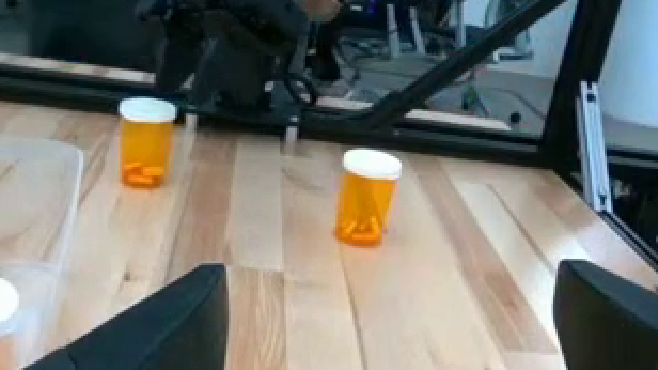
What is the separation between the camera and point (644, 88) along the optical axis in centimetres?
339.8

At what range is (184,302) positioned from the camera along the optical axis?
0.298ft

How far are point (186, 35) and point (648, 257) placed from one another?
45.6 centimetres

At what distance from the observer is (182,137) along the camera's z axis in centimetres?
70.3

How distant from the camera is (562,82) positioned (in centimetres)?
75.5

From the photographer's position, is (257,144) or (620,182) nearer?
(257,144)

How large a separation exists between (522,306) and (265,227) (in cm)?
20.3

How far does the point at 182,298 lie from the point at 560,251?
1.810ft

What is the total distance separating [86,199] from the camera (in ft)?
1.786

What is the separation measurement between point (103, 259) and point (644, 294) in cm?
42.5

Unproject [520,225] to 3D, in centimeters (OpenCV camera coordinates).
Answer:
(17.6, 3.7, 63.7)

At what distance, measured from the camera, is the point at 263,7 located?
0.532 meters

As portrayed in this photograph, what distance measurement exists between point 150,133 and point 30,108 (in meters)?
0.217

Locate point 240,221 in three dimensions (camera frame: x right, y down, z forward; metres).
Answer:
(-0.071, 0.029, 0.555)

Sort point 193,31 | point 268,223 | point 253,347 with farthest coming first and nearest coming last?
point 193,31 → point 268,223 → point 253,347

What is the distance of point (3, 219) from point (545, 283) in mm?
406

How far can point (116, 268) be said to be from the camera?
1.513ft

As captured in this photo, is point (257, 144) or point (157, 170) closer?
point (157, 170)

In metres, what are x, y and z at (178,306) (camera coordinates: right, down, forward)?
(-0.019, 0.016, 0.089)

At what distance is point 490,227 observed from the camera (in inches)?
24.47

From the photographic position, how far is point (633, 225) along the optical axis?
2.646 feet

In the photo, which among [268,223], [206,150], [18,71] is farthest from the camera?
[18,71]

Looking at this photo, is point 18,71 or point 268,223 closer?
point 268,223
